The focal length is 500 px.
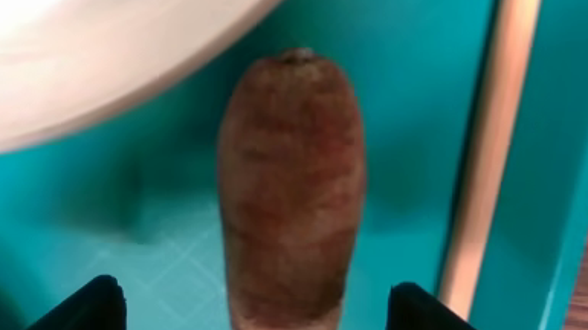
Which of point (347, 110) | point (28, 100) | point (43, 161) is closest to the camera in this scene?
point (28, 100)

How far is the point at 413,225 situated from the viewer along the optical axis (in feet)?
0.38

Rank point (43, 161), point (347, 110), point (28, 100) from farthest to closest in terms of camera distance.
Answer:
point (43, 161) → point (347, 110) → point (28, 100)

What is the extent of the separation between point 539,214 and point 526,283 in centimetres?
1.6

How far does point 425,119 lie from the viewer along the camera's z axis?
10.5cm

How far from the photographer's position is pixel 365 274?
11.8 cm

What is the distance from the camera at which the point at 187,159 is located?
104mm

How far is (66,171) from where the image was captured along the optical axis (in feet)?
0.34

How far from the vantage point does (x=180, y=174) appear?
0.10 m

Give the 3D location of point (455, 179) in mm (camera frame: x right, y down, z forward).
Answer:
(35, 3, 112)

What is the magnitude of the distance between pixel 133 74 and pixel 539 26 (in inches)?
3.19

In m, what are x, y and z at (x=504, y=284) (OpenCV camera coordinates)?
(0.046, 0.026, 0.114)

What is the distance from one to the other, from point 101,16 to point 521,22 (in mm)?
79

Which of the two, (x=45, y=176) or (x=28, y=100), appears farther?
(x=45, y=176)

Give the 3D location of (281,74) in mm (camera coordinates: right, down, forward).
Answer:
(-2, -15, 79)

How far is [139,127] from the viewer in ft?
0.33

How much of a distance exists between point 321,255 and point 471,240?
1.73 inches

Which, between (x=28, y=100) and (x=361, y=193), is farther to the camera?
(x=361, y=193)

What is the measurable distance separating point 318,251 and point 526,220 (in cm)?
5.0

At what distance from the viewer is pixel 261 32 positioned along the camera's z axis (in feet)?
0.32

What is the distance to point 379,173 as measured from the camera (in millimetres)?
109
